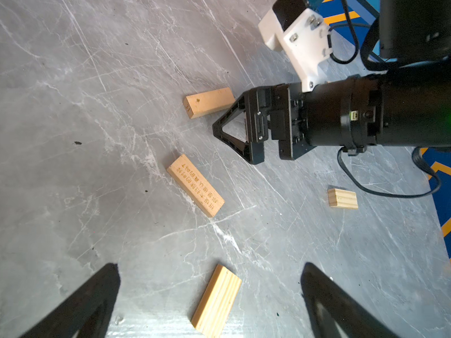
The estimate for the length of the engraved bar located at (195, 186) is 3.0 inches.
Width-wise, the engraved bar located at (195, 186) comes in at 1.1 inches.
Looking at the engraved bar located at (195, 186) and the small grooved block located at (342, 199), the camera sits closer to the engraved bar.
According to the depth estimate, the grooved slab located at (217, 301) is 7.9 inches from the camera.
